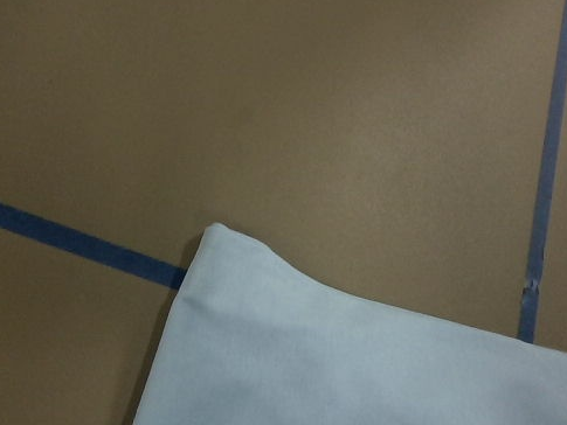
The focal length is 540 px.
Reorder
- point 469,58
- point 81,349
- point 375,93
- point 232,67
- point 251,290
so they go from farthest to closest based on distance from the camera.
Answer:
point 469,58 > point 375,93 > point 232,67 > point 251,290 > point 81,349

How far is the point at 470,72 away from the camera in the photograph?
315mm

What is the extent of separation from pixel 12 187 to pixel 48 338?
0.06 meters

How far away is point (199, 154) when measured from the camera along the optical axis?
248 millimetres

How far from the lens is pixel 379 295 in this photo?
25.3cm

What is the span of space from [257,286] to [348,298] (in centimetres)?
4.3

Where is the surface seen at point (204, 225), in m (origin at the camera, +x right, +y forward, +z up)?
(-0.035, 0.237, -0.006)

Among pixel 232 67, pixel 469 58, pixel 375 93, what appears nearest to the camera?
pixel 232 67

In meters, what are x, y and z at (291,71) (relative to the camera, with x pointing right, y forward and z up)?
(0.004, 0.278, 0.071)

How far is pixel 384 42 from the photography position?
0.995 feet

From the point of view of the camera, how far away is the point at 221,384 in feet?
0.69

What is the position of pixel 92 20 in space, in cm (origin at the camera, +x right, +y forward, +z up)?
(-8.9, 25.4, 9.0)

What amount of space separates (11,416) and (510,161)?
269 mm

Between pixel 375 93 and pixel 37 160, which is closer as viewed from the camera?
pixel 37 160

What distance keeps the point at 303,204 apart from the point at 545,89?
175mm

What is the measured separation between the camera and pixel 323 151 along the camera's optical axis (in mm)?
269

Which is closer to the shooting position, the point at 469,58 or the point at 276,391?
the point at 276,391

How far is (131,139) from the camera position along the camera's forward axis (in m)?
0.24

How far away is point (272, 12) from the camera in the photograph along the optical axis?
287mm

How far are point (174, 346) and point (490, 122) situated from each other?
0.690 ft

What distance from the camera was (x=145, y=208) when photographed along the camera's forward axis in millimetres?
232

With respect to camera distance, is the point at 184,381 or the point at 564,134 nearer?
the point at 184,381

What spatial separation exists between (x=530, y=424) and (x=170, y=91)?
23.4 centimetres
